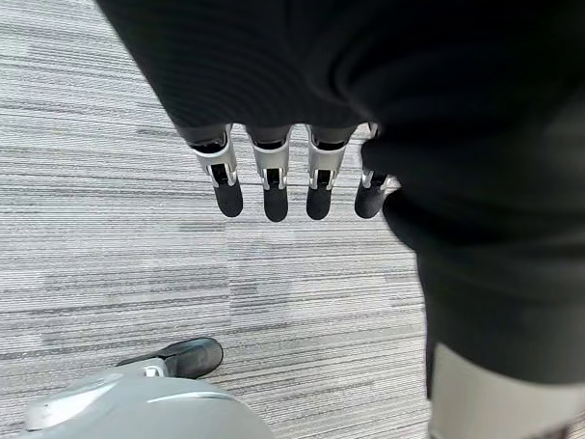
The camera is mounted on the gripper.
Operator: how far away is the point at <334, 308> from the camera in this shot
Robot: approximately 61.8 cm
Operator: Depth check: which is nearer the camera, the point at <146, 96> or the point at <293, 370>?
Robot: the point at <293, 370>
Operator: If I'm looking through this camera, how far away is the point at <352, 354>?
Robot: approximately 59.8 cm
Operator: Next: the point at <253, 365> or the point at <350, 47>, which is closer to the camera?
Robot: the point at <350, 47>
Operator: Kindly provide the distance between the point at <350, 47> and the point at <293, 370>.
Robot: approximately 59.8 cm
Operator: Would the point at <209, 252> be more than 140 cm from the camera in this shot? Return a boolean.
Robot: false
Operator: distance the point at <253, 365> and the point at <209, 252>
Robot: approximately 23.1 cm
